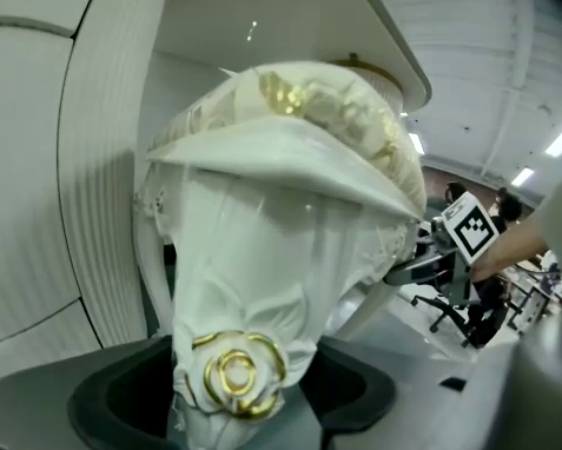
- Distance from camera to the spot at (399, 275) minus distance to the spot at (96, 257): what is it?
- 13.5 cm
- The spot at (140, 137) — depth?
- 41.9 cm
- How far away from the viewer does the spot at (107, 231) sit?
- 14.8 cm
